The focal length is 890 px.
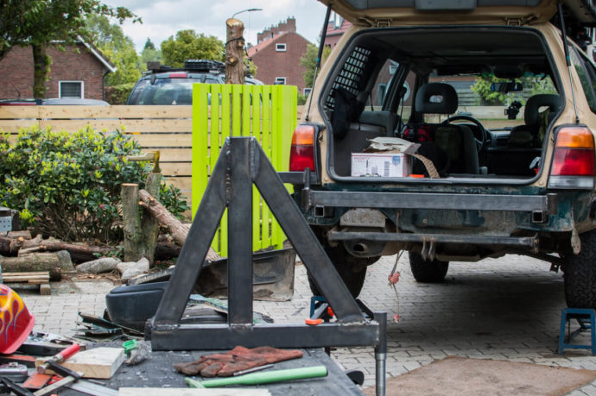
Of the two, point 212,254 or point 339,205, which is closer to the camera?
point 339,205

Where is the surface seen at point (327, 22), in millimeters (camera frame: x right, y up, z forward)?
(226, 1333, 6792)

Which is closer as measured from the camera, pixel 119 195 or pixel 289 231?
pixel 289 231

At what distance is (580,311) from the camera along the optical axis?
640 cm

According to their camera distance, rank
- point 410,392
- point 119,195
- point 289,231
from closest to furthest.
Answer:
1. point 289,231
2. point 410,392
3. point 119,195

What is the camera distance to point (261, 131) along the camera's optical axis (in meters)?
10.4

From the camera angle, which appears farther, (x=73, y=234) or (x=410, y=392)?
(x=73, y=234)

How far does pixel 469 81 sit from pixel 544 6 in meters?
2.42

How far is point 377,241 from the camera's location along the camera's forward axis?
6.24 m

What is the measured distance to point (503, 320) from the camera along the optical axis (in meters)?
7.78

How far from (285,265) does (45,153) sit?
11.8 ft

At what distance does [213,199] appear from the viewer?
311 centimetres

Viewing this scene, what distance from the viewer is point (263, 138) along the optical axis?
10.4 meters

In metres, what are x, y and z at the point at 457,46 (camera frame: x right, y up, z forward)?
(1.38, 1.31, 7.72)

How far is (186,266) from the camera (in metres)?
3.11

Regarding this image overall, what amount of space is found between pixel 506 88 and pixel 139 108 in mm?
5990

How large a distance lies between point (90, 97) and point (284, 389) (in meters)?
45.3

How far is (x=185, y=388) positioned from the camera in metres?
2.69

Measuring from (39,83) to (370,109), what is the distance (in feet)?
64.0

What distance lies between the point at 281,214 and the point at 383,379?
690mm

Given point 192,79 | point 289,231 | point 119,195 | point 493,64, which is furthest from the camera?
point 192,79

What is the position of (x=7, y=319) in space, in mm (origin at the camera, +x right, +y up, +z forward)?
(-1031, -432, 3192)

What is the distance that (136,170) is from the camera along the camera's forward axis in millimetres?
10342
